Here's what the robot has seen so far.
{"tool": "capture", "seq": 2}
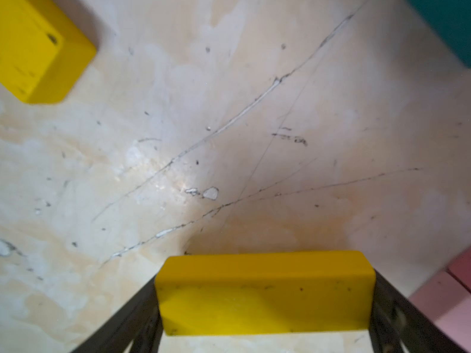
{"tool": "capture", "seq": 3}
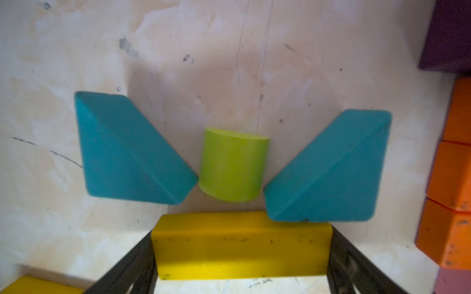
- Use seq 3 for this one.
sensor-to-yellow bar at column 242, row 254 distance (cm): 8.2
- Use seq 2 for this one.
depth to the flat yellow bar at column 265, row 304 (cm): 8.3
